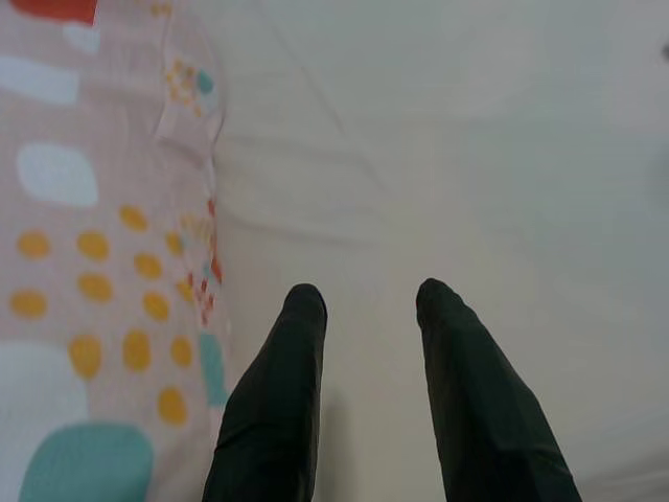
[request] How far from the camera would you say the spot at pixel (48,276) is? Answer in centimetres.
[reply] 16.4 centimetres.
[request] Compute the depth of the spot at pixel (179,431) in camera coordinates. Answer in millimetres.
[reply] 167 millimetres.
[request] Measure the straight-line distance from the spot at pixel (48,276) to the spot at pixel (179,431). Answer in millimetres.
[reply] 79 millimetres.
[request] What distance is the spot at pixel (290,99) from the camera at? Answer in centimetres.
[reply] 36.3 centimetres.
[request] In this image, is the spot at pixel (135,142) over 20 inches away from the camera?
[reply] No.
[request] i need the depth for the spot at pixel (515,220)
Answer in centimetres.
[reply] 25.1 centimetres.
